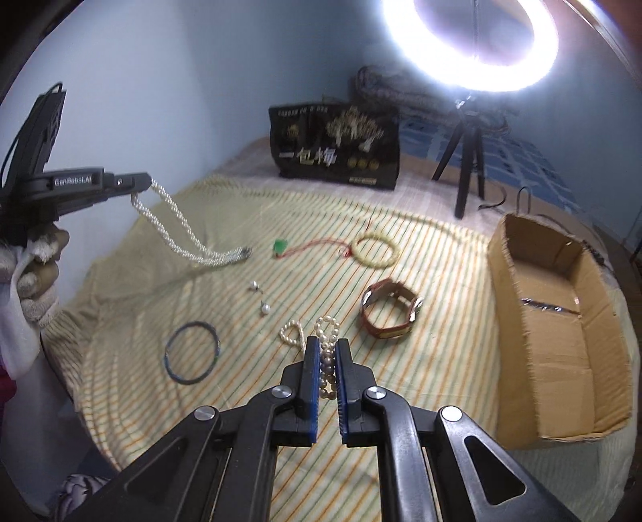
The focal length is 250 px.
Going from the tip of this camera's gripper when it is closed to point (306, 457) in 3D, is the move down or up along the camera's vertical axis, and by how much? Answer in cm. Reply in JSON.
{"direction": "down", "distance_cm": 10.1}

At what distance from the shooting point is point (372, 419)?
0.07m

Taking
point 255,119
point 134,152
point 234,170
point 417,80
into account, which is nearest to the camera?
point 134,152

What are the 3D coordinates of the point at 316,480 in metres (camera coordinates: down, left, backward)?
(0.152, 0.005, -0.141)

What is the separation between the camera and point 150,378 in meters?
0.20

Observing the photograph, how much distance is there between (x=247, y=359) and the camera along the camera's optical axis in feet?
0.71

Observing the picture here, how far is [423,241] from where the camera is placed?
300mm

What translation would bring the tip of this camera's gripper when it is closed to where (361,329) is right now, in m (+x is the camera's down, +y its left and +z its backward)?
(0.011, -0.035, -0.097)

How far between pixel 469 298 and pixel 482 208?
225mm

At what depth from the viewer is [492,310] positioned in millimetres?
223

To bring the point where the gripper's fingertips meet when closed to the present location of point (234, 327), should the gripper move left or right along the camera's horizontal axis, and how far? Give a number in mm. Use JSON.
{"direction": "left", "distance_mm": 92}

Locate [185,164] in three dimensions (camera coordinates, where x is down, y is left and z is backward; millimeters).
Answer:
(-260, 313, -457)

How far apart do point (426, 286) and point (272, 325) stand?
0.555 ft

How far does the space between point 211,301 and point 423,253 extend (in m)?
0.26

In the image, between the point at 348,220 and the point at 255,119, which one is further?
the point at 255,119

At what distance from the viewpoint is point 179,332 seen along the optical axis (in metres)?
0.24

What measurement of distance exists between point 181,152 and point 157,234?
0.708 ft

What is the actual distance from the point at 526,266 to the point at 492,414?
0.698ft

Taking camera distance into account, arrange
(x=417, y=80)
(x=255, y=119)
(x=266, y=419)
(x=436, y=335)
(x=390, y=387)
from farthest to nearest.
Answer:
(x=417, y=80), (x=255, y=119), (x=436, y=335), (x=390, y=387), (x=266, y=419)

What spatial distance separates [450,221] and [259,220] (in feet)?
0.96

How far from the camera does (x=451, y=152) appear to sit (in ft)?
1.18

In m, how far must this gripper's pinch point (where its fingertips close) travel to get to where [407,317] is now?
0.11

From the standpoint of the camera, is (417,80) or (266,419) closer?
(266,419)

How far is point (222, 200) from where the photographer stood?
40.7cm

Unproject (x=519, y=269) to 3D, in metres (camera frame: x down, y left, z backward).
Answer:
(-0.012, -0.260, -0.250)

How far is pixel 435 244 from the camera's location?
295 millimetres

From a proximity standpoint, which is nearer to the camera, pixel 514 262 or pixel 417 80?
pixel 514 262
